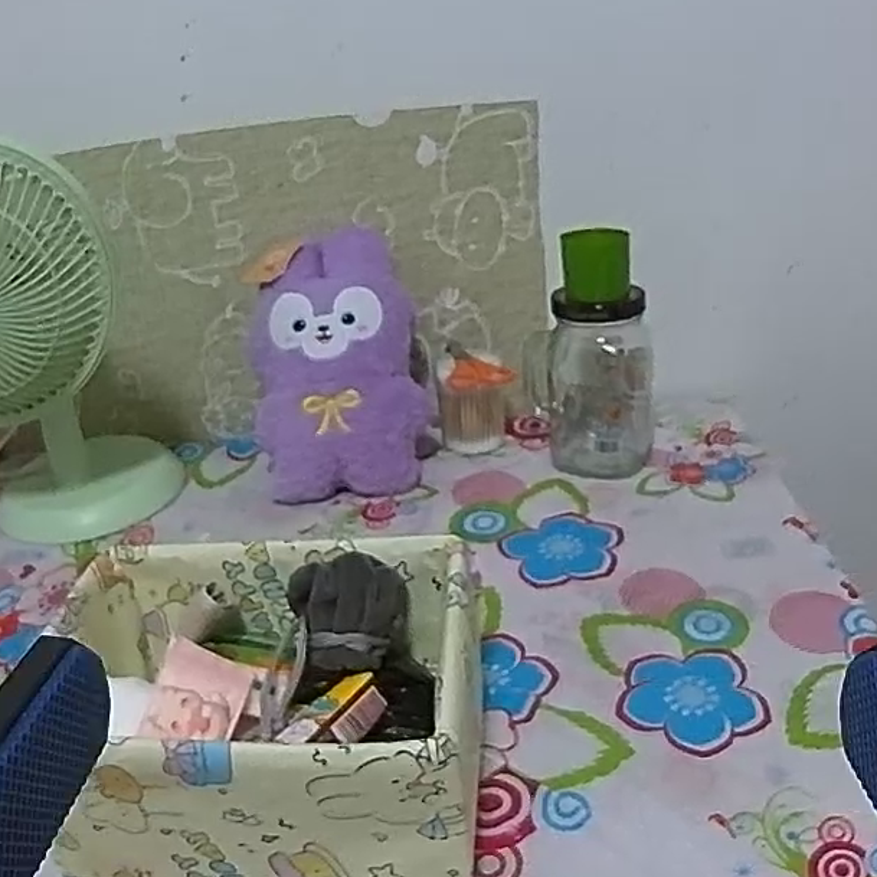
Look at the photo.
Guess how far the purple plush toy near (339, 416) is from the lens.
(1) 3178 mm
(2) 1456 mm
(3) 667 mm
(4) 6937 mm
(3)
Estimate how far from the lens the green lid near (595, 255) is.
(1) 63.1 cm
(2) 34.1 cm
(1)
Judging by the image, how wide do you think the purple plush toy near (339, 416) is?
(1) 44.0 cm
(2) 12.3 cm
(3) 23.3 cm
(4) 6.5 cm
(2)
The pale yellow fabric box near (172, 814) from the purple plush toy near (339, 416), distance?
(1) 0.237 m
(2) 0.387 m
(2)
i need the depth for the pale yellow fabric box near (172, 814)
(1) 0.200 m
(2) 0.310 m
(2)
